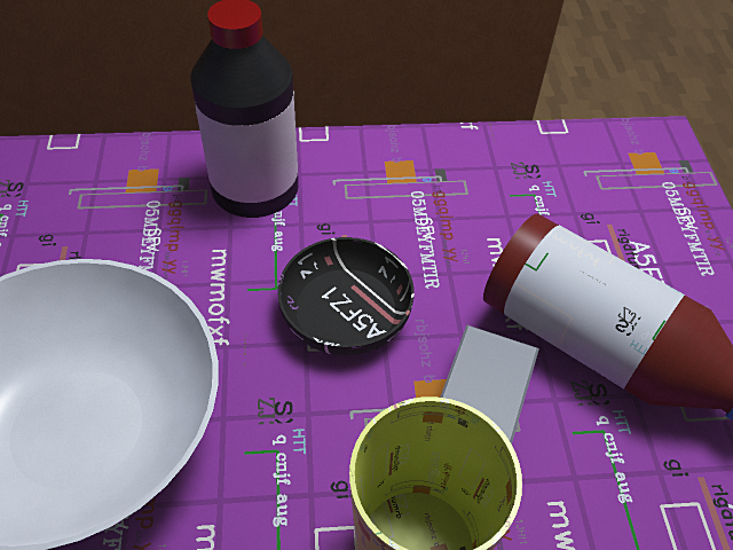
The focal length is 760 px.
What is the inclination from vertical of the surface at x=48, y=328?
About 45°

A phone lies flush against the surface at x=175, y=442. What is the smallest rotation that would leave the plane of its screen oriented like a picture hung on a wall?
About 42°

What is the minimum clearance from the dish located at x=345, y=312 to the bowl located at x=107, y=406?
About 5.2cm

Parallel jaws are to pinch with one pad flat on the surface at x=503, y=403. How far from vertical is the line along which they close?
About 0°

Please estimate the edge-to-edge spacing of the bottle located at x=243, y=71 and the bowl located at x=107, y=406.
About 9.4cm

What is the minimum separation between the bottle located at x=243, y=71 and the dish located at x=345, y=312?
About 5.4cm

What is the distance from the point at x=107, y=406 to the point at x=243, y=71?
About 20.6cm

